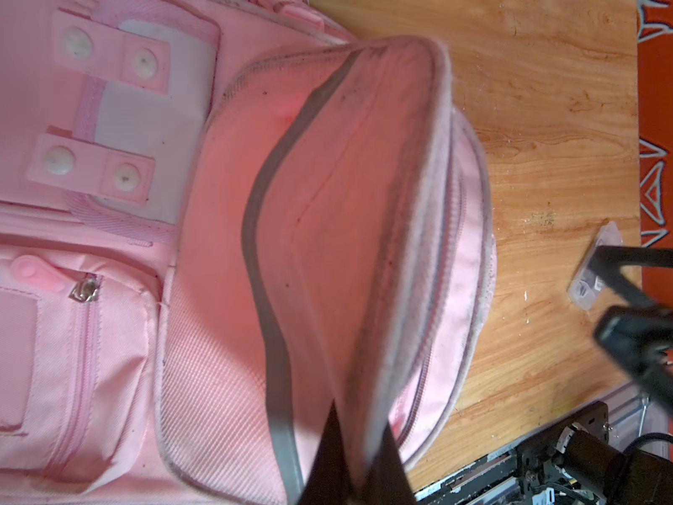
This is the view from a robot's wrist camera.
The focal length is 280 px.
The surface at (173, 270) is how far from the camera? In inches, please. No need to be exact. about 6in
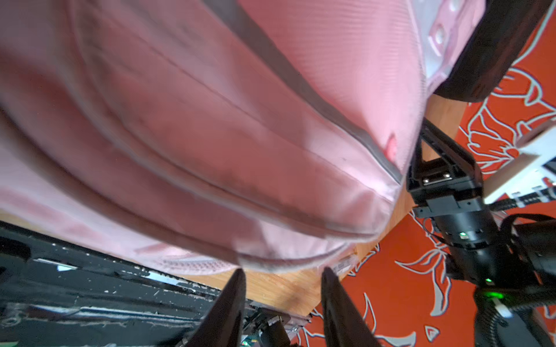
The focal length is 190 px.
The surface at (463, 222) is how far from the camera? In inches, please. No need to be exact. about 9in
